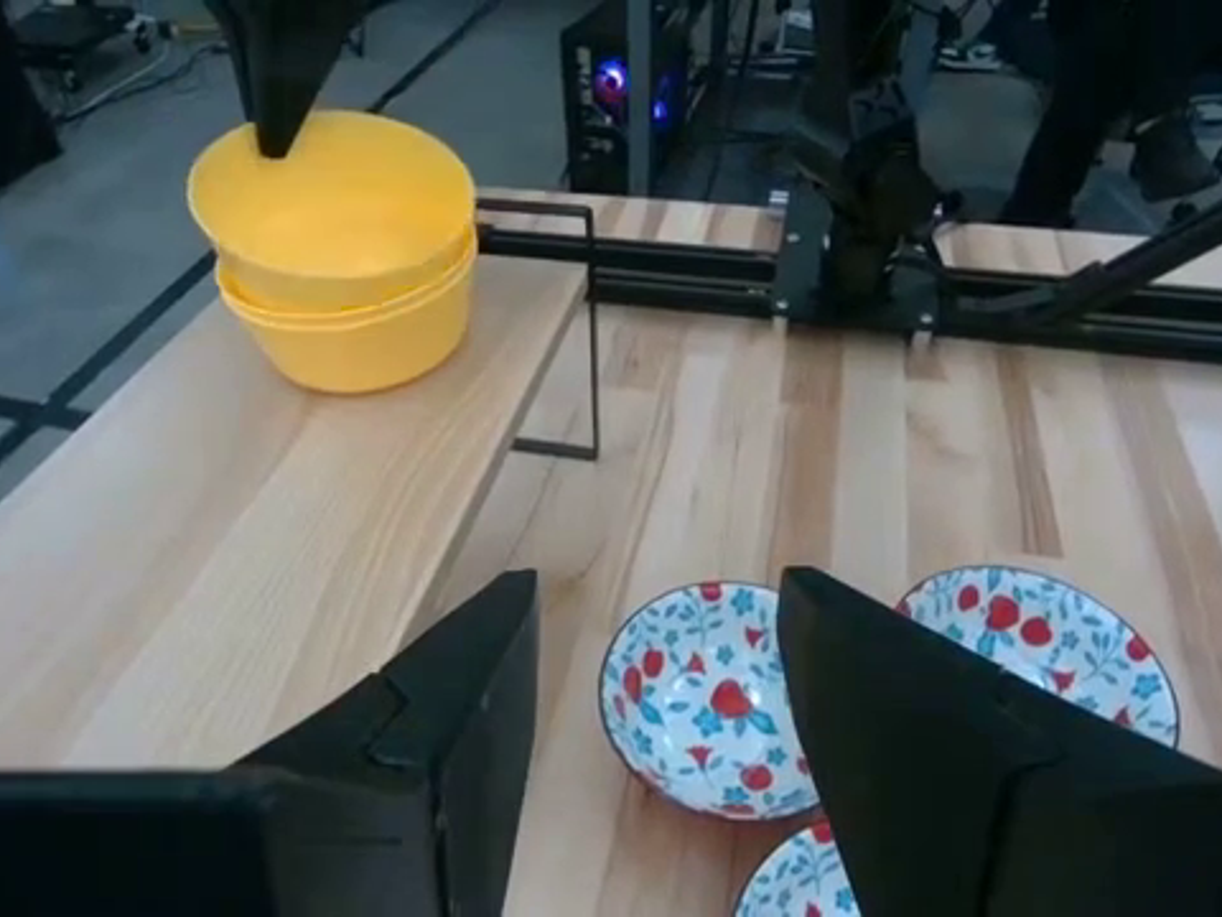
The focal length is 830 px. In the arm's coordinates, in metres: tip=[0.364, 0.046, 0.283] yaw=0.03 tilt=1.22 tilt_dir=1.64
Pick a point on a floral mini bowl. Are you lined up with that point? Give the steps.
Floral mini bowl: at (780, 880)
Spot straight below the gripper: below the image
Gap right in the image: about 0.039 m
Gap up in the image: about 0.067 m
Image right, in the arm's axes = (cos(yaw), sin(yaw)) = (cos(0.03), sin(0.03)) = (1.000, 0.030)
Image up, in the arm's axes = (-sin(yaw), cos(yaw)) = (-0.030, 1.000)
Move = gap right * image right + gap up * image up = 0.039 * (1.000, 0.030) + 0.067 * (-0.030, 1.000) = (0.037, 0.068) m
Goal = tip + move = (0.364, 0.046) + (0.037, 0.068) = (0.401, 0.114) m
Distance to move = sqrt(0.037^2 + 0.068^2) = 0.077 m
Lined up (within 0.02 m)? 0.077 >= 0.02, so no
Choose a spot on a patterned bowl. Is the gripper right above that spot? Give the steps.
Patterned bowl: at (696, 691)
Spot straight below the gripper: below the image
Gap right in the image: about 0.015 m
Gap up in the image: about 0.172 m
Image right, in the arm's axes = (cos(yaw), sin(yaw)) = (cos(0.03), sin(0.03)) = (1.000, 0.030)
Image up, in the arm's axes = (-sin(yaw), cos(yaw)) = (-0.030, 1.000)
Move = gap right * image right + gap up * image up = 0.015 * (1.000, 0.030) + 0.172 * (-0.030, 1.000) = (0.010, 0.172) m
Goal = tip + move = (0.364, 0.046) + (0.010, 0.172) = (0.374, 0.218) m
Distance to move = sqrt(0.010^2 + 0.172^2) = 0.172 m
Lined up (within 0.02 m)? 0.172 >= 0.02, so no
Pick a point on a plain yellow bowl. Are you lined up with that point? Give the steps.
Plain yellow bowl: at (357, 355)
Spot straight below the gripper: below the image
Gap right in the image: about -0.122 m
Gap up in the image: about 0.234 m
Image right, in the arm's axes = (cos(yaw), sin(yaw)) = (cos(0.03), sin(0.03)) = (1.000, 0.030)
Image up, in the arm's axes = (-sin(yaw), cos(yaw)) = (-0.030, 1.000)
Move = gap right * image right + gap up * image up = -0.122 * (1.000, 0.030) + 0.234 * (-0.030, 1.000) = (-0.129, 0.230) m
Goal = tip + move = (0.364, 0.046) + (-0.129, 0.230) = (0.235, 0.276) m
Distance to move = sqrt((-0.129)^2 + 0.230^2) = 0.264 m
Lined up (within 0.02 m)? 0.264 >= 0.02, so no
